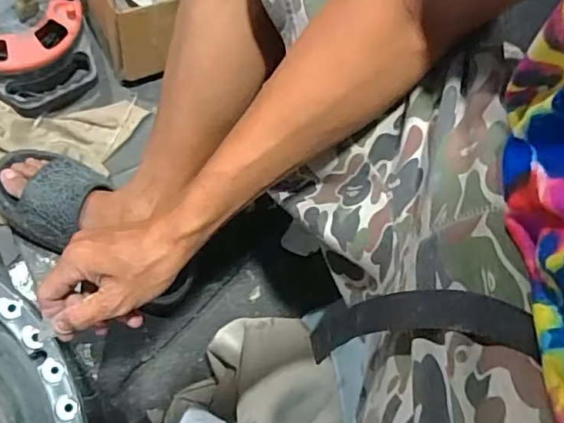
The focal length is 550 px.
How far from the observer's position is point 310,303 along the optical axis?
728mm

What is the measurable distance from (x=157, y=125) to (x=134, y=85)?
0.931ft

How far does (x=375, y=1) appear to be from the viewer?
1.209 ft

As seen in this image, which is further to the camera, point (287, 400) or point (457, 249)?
point (287, 400)

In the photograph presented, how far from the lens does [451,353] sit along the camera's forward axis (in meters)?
0.274

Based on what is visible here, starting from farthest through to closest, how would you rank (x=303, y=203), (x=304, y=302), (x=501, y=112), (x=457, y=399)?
(x=304, y=302)
(x=303, y=203)
(x=501, y=112)
(x=457, y=399)

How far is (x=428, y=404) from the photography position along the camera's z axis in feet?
0.884

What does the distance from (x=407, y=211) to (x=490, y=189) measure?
0.071 meters

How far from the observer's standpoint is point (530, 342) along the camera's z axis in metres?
0.275

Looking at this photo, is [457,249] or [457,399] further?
[457,249]

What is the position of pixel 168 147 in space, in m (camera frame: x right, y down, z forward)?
(-0.117, -0.065, 0.557)

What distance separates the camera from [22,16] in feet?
2.306

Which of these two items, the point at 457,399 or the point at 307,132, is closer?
the point at 457,399

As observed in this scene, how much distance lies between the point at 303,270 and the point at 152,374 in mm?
236

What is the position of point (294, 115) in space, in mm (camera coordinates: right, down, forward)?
(7, -67, 398)

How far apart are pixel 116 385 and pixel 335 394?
0.828 feet

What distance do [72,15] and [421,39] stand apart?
21.40 inches

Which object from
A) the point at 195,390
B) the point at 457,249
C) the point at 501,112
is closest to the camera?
the point at 457,249

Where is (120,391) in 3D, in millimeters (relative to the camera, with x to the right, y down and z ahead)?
(-192, 214, 626)

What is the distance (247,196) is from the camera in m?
0.423

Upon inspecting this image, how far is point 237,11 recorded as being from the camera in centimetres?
49.6

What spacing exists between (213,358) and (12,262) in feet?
0.922

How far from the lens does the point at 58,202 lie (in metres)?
0.606
